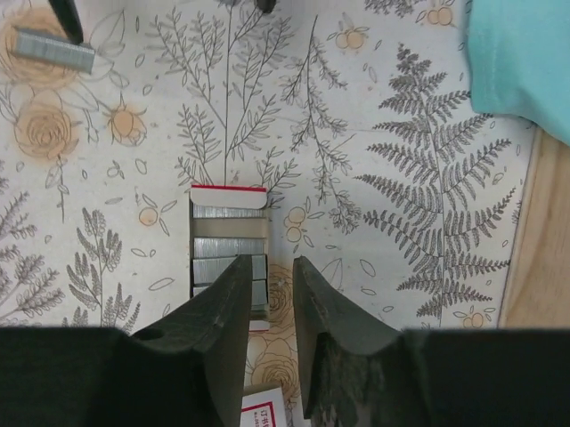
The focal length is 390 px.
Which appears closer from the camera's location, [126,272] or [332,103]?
[126,272]

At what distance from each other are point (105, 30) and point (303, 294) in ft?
0.56

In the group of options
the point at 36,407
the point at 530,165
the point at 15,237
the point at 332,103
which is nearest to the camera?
the point at 36,407

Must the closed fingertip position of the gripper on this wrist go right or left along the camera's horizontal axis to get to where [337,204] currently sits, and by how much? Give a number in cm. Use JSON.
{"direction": "right", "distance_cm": 3.4}

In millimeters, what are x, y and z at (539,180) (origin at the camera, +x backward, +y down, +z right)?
(-227, -19, 148)

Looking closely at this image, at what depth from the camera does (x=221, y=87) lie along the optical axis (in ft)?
0.66

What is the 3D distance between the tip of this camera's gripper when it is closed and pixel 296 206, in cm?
6.4

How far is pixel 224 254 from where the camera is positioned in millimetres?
193

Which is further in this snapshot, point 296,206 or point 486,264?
point 486,264

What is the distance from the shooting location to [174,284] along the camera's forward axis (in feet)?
0.64

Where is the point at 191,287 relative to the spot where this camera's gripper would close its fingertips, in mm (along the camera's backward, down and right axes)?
(-40, 17, -41)

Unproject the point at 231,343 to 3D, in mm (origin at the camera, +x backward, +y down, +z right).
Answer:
(-85, 29, -12)

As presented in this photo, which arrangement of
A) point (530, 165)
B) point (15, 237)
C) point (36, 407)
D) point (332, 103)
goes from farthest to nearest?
point (530, 165) > point (332, 103) > point (15, 237) > point (36, 407)

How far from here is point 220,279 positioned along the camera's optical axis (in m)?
0.11

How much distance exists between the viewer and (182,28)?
19.9 centimetres

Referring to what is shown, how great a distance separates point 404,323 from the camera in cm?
21.8

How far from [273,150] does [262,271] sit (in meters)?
0.06

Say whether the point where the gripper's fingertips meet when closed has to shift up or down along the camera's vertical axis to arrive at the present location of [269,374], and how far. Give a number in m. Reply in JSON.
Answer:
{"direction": "down", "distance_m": 0.065}

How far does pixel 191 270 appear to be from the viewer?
188mm

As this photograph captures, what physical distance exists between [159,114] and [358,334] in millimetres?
162

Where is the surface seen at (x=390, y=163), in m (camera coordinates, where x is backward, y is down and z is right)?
(-0.220, -0.028, 0.059)

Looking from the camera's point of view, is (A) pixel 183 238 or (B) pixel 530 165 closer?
(A) pixel 183 238

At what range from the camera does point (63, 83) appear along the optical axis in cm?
18.6

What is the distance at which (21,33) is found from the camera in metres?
0.18

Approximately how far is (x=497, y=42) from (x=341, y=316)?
0.652 ft

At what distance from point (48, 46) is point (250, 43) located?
10.0 cm

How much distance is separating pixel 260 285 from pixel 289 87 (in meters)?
0.11
